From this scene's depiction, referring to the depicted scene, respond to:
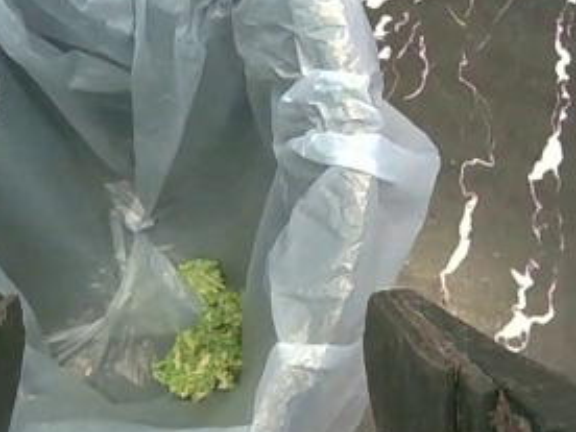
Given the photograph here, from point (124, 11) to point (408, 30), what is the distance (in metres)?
0.28

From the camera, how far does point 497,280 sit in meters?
0.47

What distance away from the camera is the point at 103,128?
1.222 feet

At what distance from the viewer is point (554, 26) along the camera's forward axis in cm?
49.1

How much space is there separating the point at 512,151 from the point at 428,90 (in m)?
0.06

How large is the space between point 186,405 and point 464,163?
0.676 feet

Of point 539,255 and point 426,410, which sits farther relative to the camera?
point 539,255

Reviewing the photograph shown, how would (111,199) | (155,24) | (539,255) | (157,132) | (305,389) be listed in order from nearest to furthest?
(305,389) < (155,24) < (157,132) < (111,199) < (539,255)

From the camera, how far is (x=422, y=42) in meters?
0.49

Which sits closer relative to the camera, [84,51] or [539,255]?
[84,51]

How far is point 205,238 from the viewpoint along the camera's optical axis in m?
0.44

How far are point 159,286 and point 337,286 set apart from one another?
0.898 feet

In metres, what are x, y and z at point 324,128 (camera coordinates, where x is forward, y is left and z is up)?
(0.207, -0.009, 0.022)

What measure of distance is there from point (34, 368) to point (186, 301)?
0.10 metres

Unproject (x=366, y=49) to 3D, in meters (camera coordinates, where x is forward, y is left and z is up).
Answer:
(0.207, -0.019, 0.042)

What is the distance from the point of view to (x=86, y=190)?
0.42 m

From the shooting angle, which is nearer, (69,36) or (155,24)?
(155,24)

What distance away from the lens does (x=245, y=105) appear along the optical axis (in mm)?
304

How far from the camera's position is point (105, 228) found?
17.43 inches

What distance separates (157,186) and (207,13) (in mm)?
156

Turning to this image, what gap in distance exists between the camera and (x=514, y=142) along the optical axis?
1.571 ft

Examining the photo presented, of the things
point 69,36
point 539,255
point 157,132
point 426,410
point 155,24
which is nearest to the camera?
point 426,410

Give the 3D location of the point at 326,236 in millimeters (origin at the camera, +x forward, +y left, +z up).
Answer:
(201, -9, -5)
